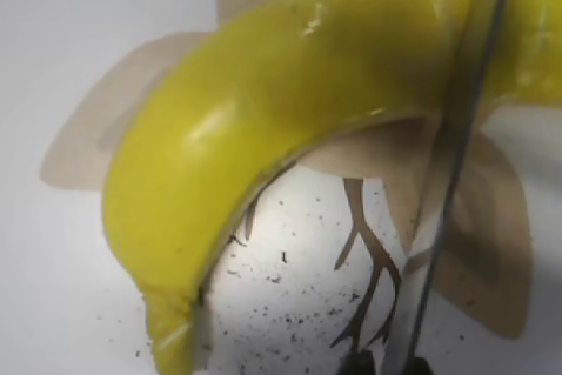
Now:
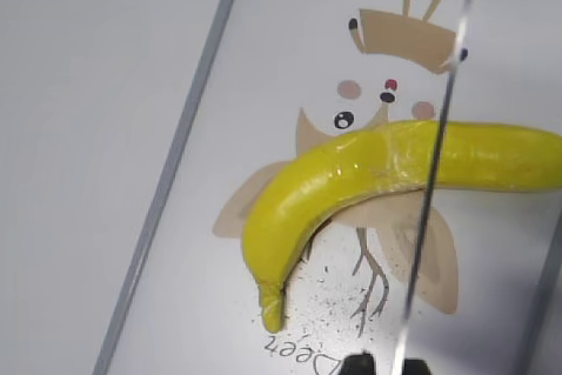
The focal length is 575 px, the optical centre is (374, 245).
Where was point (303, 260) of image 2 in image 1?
[239, 239]
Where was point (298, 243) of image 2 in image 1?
[232, 213]
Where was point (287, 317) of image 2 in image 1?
[208, 348]
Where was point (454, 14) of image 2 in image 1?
out of view
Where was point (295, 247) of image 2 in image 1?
[227, 220]
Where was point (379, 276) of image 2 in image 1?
[385, 272]
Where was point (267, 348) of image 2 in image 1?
out of view
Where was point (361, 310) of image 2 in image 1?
[351, 334]
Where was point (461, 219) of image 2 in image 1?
[545, 166]
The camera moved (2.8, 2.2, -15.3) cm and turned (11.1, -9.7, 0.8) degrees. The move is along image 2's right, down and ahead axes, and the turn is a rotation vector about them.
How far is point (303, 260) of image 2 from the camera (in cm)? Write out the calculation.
Same point in image 1: (239, 239)
Lens distortion: small
Corrected for the turn = (239, 239) rotated by (-11.1, 9.7, -0.8) degrees = (338, 352)
Parallax in y = 352 − 260 = 92 px
Pixels from centre = 352 − 245 = 107 px
Depth = (focal length × move down − pixels from centre × move ahead) ÷ parallax = (575 × 2.2 − 107 × (-15.3)) ÷ 92 = (1265 − (-1637.1)) ÷ 92 = 2902.1 ÷ 92 = 31.5 cm
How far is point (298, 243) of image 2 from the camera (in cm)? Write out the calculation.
Same point in image 1: (232, 213)
Lens distortion: small
Corrected for the turn = (232, 213) rotated by (-11.1, 9.7, -0.8) degrees = (332, 326)
Parallax in y = 326 − 243 = 83 px
Pixels from centre = 326 − 245 = 81 px
Depth = (focal length × move down − pixels from centre × move ahead) ÷ parallax = (575 × 2.2 − 81 × (-15.3)) ÷ 83 = (1265 − (-1239.3)) ÷ 83 = 2504.3 ÷ 83 = 30.2 cm
